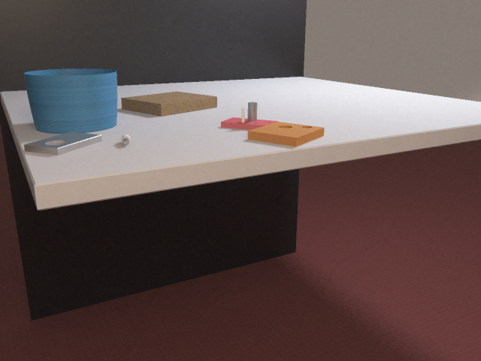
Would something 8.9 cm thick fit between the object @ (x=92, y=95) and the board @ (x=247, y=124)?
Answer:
yes
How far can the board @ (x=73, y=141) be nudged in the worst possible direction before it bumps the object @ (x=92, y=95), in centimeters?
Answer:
about 2.8 cm
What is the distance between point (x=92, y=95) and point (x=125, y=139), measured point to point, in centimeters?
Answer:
about 12.8 cm
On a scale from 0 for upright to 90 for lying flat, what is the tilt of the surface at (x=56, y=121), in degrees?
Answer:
about 6 deg
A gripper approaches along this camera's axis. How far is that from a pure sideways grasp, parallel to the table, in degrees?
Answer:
about 18 deg
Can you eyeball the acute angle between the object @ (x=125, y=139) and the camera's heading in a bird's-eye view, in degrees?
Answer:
about 14 deg
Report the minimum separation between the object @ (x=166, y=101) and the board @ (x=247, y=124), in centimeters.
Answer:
about 14.0 cm
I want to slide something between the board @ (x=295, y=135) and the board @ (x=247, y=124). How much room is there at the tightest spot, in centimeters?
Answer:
about 0.4 cm
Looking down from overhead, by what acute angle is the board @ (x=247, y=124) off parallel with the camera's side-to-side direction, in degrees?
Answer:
about 24 deg
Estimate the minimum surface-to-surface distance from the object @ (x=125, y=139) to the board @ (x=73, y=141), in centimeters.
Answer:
about 3.2 cm
